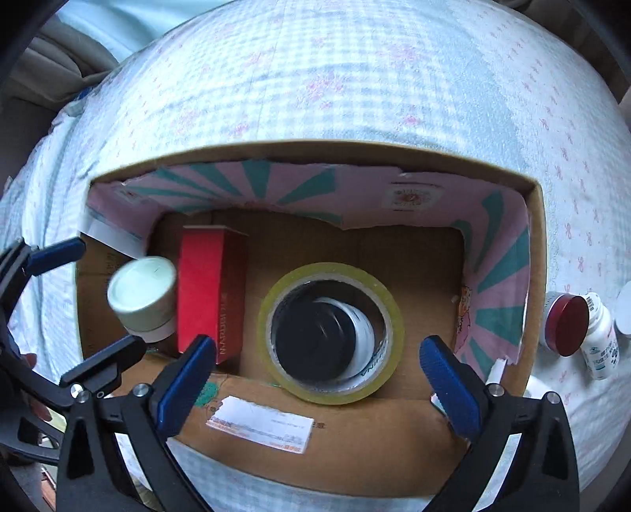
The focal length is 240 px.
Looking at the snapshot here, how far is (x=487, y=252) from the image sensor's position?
4.65 inches

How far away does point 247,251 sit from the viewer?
191mm

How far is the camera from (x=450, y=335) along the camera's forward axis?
0.16 m

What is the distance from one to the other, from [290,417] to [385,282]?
11.5cm

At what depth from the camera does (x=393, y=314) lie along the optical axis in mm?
133

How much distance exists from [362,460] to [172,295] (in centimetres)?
17.6

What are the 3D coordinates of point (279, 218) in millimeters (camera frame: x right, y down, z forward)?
(-28, -40, 186)

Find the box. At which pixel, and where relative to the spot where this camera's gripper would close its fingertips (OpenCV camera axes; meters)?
(355, 433), offset (0.024, 0.066, -0.005)

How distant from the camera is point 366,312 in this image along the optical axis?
5.70 inches

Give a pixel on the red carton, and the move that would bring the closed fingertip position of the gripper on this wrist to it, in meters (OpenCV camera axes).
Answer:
[209,292], offset (-0.077, -0.021, 0.032)

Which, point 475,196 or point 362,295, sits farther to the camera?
point 362,295

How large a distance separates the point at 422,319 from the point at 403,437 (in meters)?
0.09

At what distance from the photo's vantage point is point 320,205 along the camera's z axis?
143mm

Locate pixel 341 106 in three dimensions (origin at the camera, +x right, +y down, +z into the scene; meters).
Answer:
(0.024, -0.148, 0.182)

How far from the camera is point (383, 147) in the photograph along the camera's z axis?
8.3 centimetres

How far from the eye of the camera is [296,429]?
0.417 ft

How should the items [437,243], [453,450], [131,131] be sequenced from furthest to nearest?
[131,131], [437,243], [453,450]

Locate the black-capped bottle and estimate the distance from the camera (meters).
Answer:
(316,341), 0.140 meters

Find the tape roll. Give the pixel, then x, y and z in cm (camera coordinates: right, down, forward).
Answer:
(276,311), at (-2.5, 2.7, 15.2)

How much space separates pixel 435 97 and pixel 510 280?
0.18 m

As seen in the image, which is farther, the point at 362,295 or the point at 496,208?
the point at 362,295
